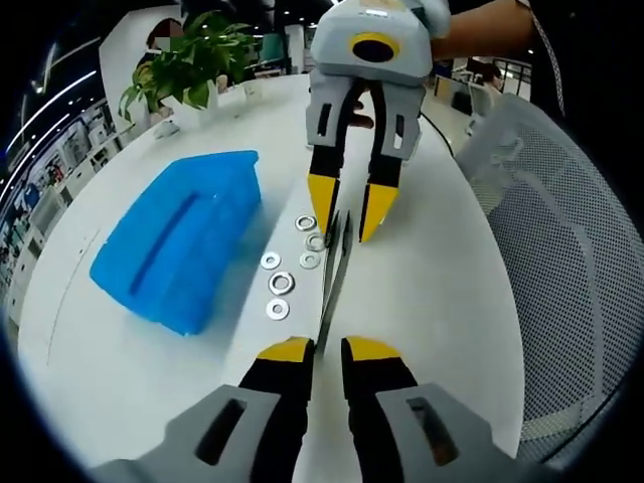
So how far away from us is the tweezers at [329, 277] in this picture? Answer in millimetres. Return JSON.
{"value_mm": 156}

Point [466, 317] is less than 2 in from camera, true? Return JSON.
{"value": false}

